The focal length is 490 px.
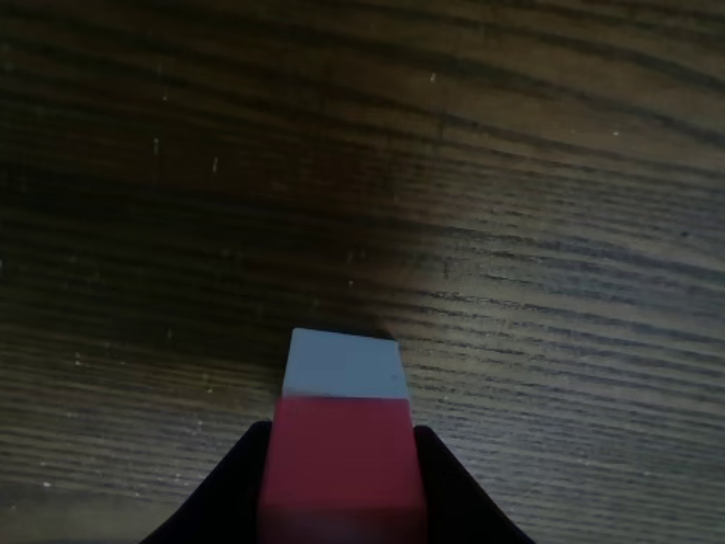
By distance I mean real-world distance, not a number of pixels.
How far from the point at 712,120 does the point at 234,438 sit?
134 mm

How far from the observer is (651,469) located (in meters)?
0.138

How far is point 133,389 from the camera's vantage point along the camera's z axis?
12.1 cm

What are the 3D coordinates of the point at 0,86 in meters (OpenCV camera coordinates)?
(-0.075, -0.038, 0.096)

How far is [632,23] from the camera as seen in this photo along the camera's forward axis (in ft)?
0.330

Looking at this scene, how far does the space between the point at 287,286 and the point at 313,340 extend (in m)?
0.014

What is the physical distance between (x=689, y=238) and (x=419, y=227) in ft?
0.206

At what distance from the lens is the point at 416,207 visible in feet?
0.362

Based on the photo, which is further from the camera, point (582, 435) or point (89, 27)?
point (582, 435)

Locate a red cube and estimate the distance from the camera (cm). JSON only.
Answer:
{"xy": [343, 461], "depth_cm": 7.8}

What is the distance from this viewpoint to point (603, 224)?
0.114 metres

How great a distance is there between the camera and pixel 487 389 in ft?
0.415

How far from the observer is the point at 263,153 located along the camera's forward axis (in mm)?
104

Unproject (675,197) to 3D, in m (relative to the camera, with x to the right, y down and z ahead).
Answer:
(0.070, -0.017, 0.113)

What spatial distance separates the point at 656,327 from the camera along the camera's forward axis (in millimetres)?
124

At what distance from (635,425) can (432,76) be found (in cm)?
10.4

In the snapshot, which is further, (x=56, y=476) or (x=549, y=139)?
(x=56, y=476)
